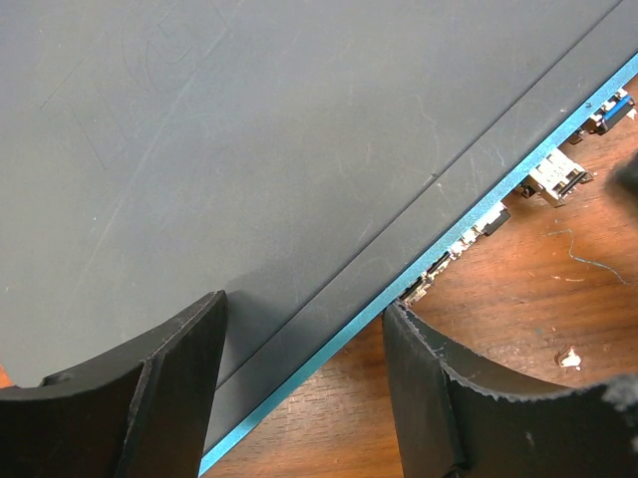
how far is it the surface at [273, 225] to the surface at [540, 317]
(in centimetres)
11.7 centimetres

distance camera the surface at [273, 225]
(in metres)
0.143 metres

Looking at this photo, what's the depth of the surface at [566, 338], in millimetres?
159 millimetres

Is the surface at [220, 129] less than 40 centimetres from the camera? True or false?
true

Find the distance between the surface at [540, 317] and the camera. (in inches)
6.4 inches

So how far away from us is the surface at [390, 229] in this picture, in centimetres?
13.4 centimetres

